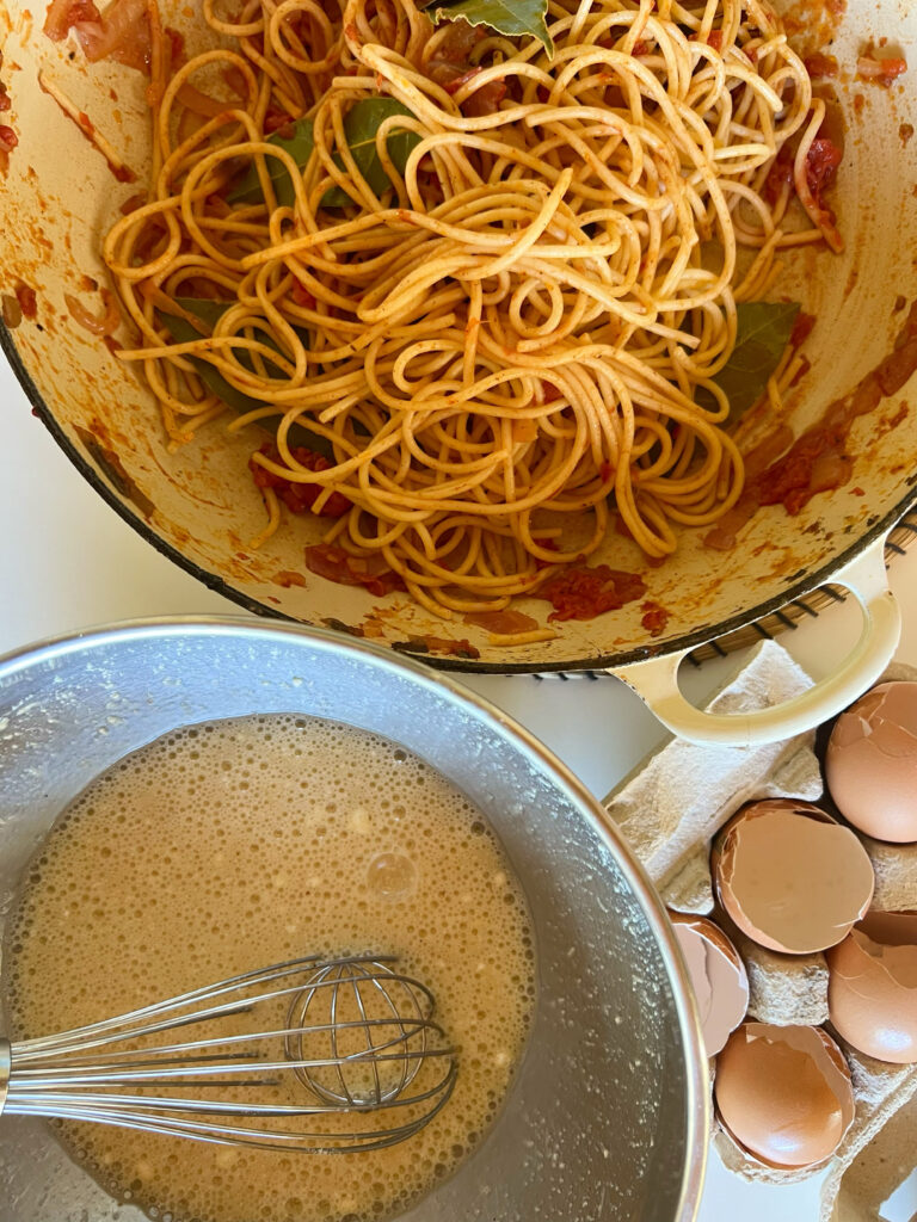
Query: Edge to edge, how wide is the bay leaf located at (357, 143)? Answer in centimetres. Round it.
Result: 3cm
Query: Edge to edge, how wide is the cracked egg shell located at (792, 875)? Answer in centimetres. Round it.
Result: 4cm
Query: How long is the chopped tomato piece located at (590, 592) from one end to the other? Answer in centimetres. Round it.
Result: 3cm
Query: Could you estimate how far the cracked egg shell located at (792, 875) is from the camera? Answer in centimetres. Round it.
Result: 38cm
